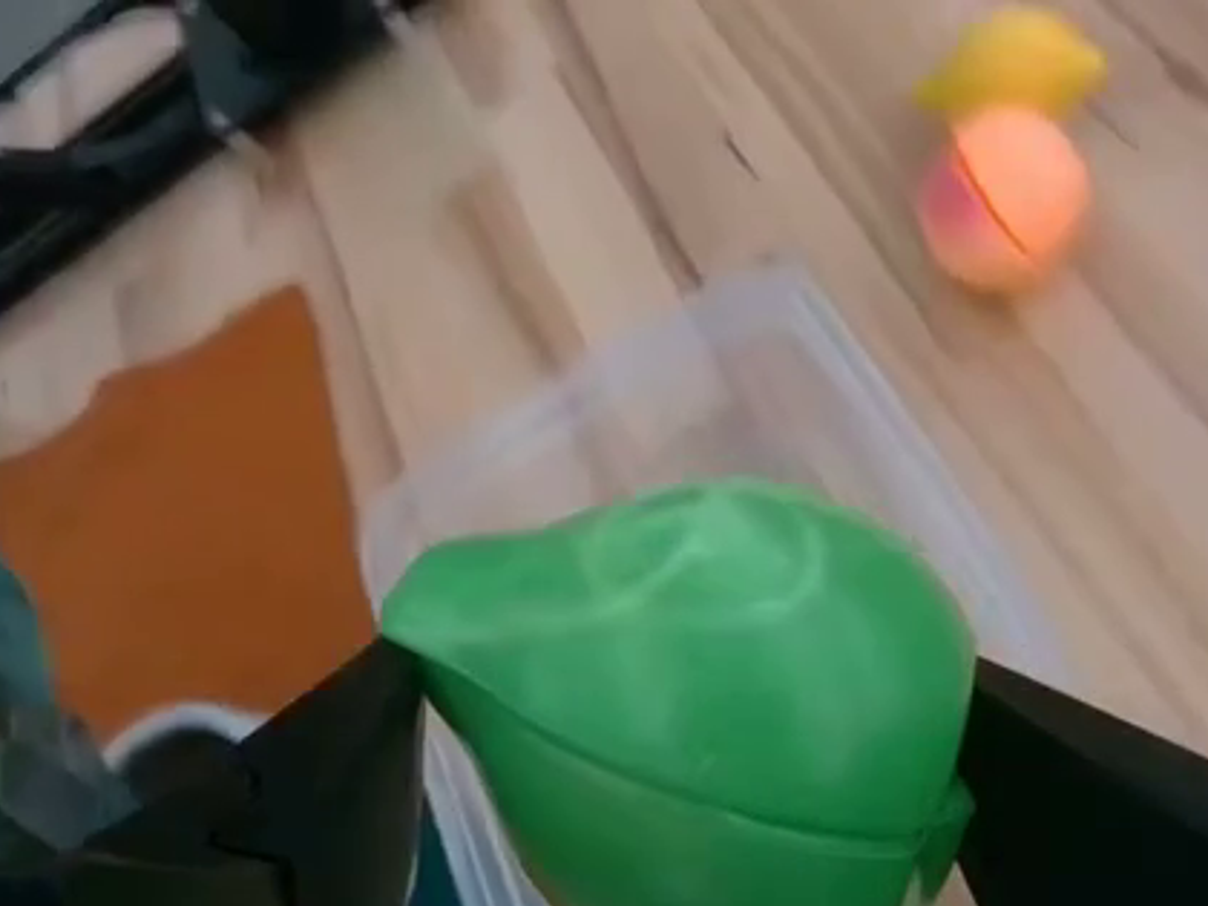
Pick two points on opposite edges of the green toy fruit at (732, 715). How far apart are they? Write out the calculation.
Real span ≈ 4.6 cm
Edge pixels: (515, 847), (943, 588)
Span in pixels = √((943 − 515)² + (847 − 588)²) = 500 px
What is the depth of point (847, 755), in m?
0.077
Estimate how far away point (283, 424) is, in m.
0.437
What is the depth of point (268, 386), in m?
0.449
